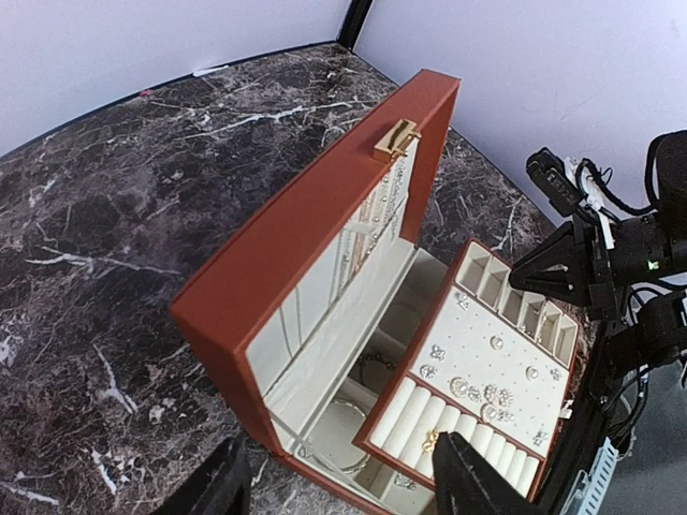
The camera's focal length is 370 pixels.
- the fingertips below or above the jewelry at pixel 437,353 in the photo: below
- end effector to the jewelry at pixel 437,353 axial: 0.149 m
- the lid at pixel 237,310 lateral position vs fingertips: left: 0.030 m
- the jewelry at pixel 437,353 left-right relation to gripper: right
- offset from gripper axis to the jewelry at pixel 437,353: right: 0.074 m, down: 0.084 m
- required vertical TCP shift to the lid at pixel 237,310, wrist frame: up: 0.032 m
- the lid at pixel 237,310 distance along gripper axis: 0.024 m
